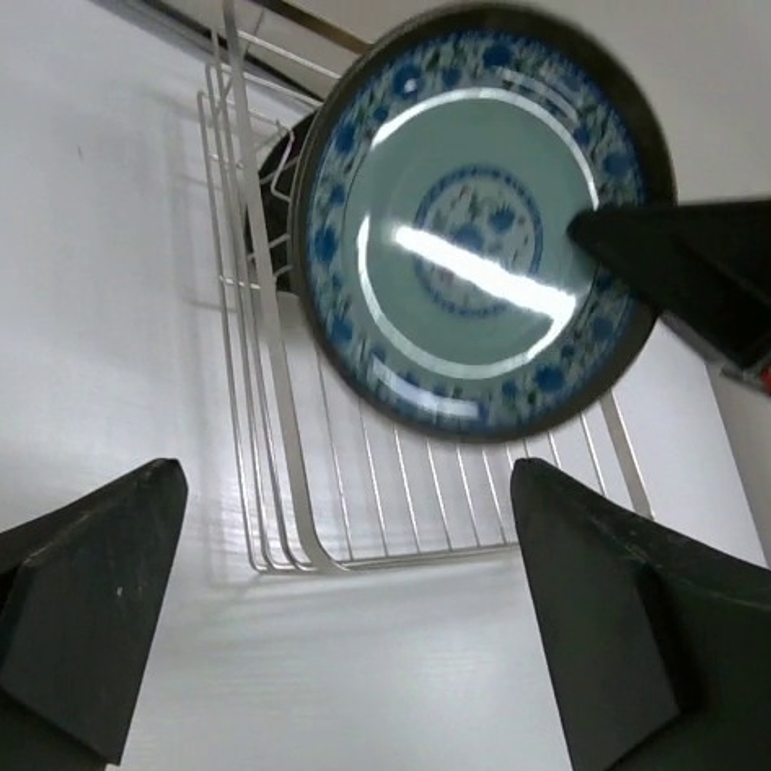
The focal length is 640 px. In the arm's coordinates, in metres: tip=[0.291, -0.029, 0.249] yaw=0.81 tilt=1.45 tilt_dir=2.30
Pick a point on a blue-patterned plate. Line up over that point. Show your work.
Blue-patterned plate: at (486, 123)
Spot straight below the gripper: (83, 633)
Offset right in the picture: about 0.045 m
Offset up in the picture: about 0.142 m
Picture right, in the arm's axes = (cos(yaw), sin(yaw)) = (cos(0.81), sin(0.81)) = (0.689, 0.724)
Picture up, in the arm's axes = (-sin(yaw), cos(yaw)) = (-0.724, 0.689)
Move = offset right * picture right + offset up * picture up = 0.045 * (0.689, 0.724) + 0.142 * (-0.724, 0.689) = (-0.072, 0.130) m
Goal = tip + move = (0.291, -0.029) + (-0.072, 0.130) = (0.219, 0.101) m
Distance to move = sqrt((-0.072)^2 + 0.130^2) = 0.149 m
Lined up before moving (within 0.02 m)? 0.149 >= 0.02, so no
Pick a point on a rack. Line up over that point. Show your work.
Rack: at (344, 493)
Spot straight below the gripper: (83, 633)
Offset right in the picture: about 0.154 m
Offset up in the picture: about 0.112 m
Picture right, in the arm's axes = (cos(yaw), sin(yaw)) = (cos(0.81), sin(0.81)) = (0.689, 0.724)
Picture up, in the arm's axes = (-sin(yaw), cos(yaw)) = (-0.724, 0.689)
Move = offset right * picture right + offset up * picture up = 0.154 * (0.689, 0.724) + 0.112 * (-0.724, 0.689) = (0.025, 0.189) m
Goal = tip + move = (0.291, -0.029) + (0.025, 0.189) = (0.316, 0.160) m
Distance to move = sqrt(0.025^2 + 0.189^2) = 0.191 m
Lined up before moving (within 0.02 m)? 0.191 >= 0.02, so no
